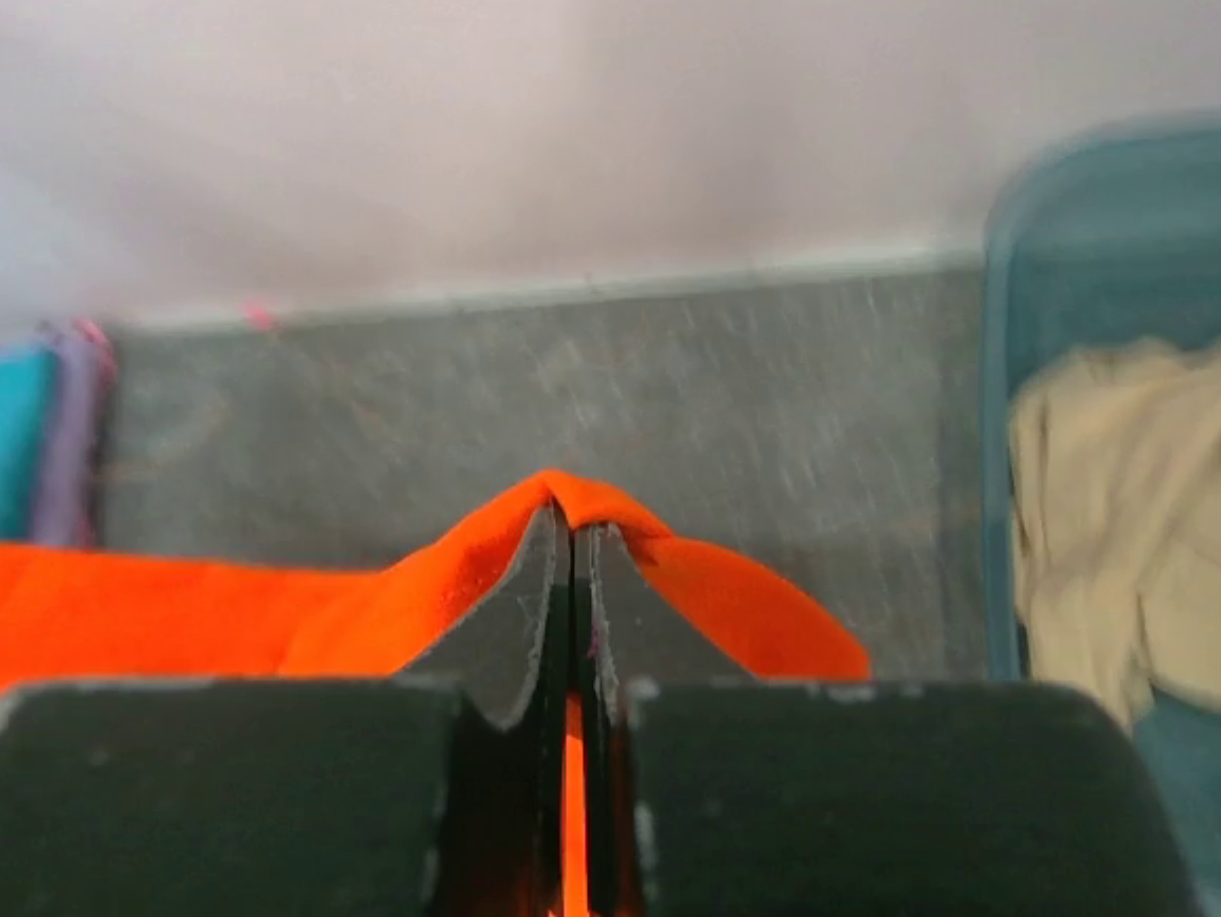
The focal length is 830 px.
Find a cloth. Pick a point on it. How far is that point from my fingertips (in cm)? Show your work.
Where the fingertips would meet: at (576, 527), depth ≈ 14.9 cm
Cloth: at (1137, 442), depth ≈ 39.0 cm
Ahead = object depth - fingertip depth = 39.0 - 14.9 = 24.1 cm
Right of the fingertips ≈ 26.4 cm
Down from the fingertips ≈ -0.6 cm
Total distance = √(ahead² + right² + down²) = √(24.1² + 26.4² + (-0.6)²) = 35.8 cm
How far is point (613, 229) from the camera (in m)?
0.51
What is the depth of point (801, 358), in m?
0.52
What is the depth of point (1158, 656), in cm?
36.8
